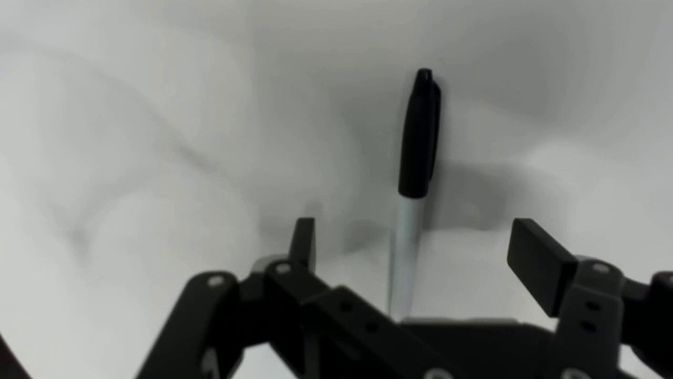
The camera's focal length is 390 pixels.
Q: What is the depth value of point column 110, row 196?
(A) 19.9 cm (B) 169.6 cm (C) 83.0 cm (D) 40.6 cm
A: A
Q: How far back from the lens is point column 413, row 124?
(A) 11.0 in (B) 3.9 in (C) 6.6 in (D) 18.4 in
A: C
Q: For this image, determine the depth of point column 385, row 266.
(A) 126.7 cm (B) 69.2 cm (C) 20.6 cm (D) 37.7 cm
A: C
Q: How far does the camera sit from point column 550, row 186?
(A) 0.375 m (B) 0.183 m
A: B
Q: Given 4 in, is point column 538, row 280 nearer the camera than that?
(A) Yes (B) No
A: B
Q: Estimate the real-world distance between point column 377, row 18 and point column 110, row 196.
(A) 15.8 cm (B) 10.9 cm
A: A
